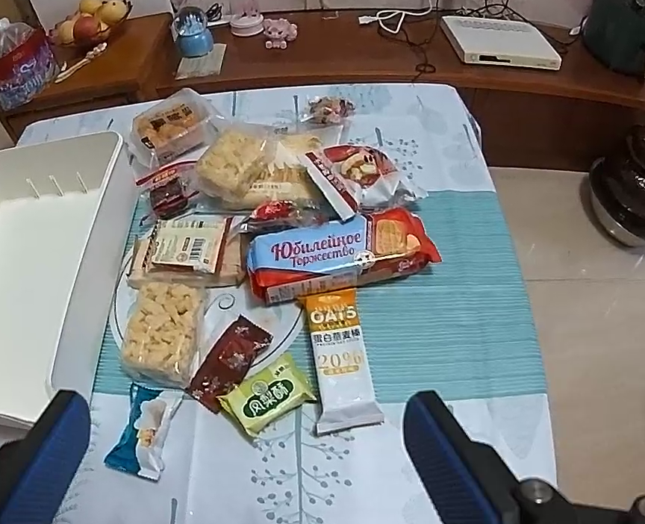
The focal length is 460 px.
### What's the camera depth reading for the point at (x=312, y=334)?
0.379 meters

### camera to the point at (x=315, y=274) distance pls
0.390 meters

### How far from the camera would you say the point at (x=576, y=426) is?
0.975 meters

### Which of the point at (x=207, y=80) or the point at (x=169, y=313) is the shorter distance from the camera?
the point at (x=169, y=313)

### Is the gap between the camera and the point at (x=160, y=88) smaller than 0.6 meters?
no

